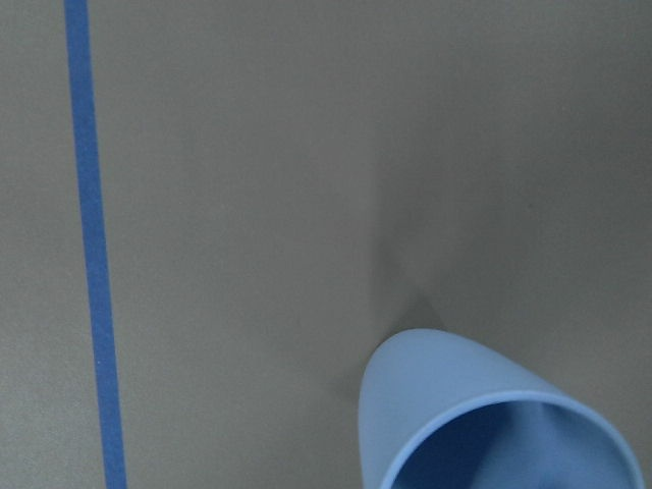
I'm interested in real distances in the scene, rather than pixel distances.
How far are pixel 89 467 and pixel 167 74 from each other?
19.1 cm

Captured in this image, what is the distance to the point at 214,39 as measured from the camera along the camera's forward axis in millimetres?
209

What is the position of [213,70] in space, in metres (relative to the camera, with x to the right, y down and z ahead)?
(-0.050, -0.079, 0.211)

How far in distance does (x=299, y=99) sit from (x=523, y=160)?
0.11 meters

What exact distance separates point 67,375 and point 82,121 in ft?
0.39

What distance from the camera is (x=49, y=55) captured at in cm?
20.5

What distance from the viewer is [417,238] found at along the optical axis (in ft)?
0.74

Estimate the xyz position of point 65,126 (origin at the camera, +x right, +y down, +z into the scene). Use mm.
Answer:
(-116, -53, 210)

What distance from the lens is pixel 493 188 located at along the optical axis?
226 mm

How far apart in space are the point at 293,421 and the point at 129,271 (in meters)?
0.11

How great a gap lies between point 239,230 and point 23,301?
0.10m

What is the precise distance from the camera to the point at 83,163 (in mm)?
212

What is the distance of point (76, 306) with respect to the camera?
221mm

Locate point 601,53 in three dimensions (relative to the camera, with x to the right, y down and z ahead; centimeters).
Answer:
(12.8, -9.0, 22.0)

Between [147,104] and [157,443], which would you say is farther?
[157,443]

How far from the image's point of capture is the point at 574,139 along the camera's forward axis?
22.5cm

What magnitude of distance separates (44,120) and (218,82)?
0.08 metres

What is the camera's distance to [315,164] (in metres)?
0.22

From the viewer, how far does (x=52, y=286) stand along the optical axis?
0.22 meters

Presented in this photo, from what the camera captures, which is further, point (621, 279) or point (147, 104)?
point (621, 279)
